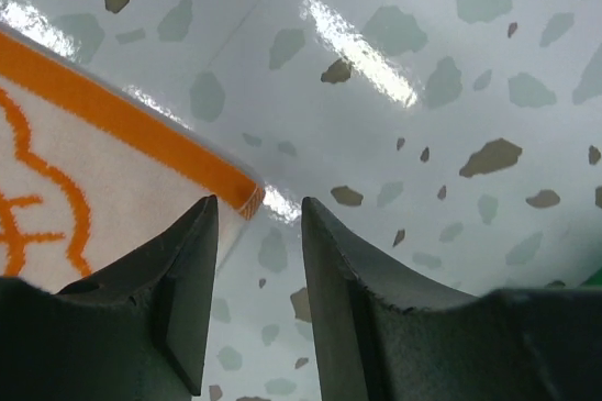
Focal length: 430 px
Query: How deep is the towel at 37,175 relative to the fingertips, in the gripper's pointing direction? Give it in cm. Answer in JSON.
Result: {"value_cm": 2.2}
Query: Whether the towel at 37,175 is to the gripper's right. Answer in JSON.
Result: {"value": false}
